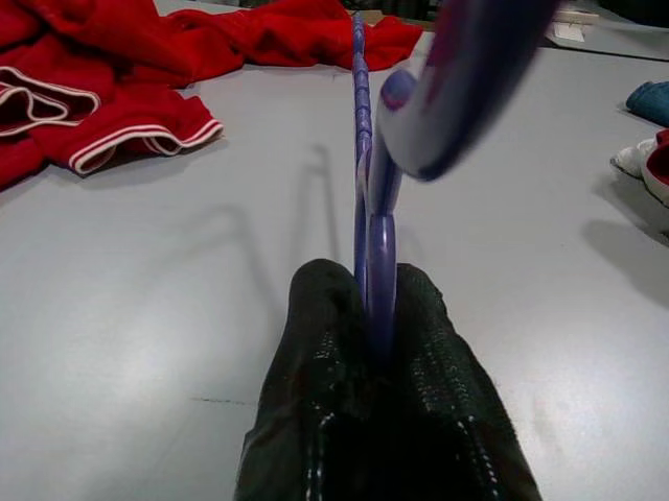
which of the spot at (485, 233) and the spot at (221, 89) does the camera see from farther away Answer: the spot at (221, 89)
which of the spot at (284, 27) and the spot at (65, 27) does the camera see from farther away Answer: the spot at (284, 27)
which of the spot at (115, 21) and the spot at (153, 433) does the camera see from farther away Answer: the spot at (115, 21)
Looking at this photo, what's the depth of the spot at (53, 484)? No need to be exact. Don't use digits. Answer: fourteen centimetres
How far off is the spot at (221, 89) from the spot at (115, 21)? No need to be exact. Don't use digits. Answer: ten centimetres
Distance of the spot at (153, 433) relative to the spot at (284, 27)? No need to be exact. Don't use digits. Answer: forty-two centimetres
